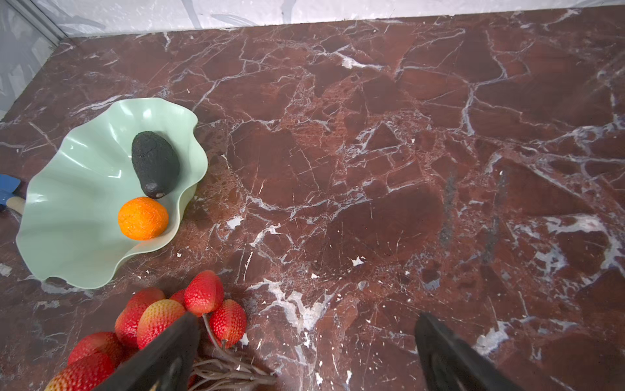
Is the left half of the image free of the avocado seen at (155,158)?
no
If you crop this photo a little at a time from the top edge, which of the small orange seen at (142,216) or the red fruit seen at (205,289) gets cut off first?
the small orange
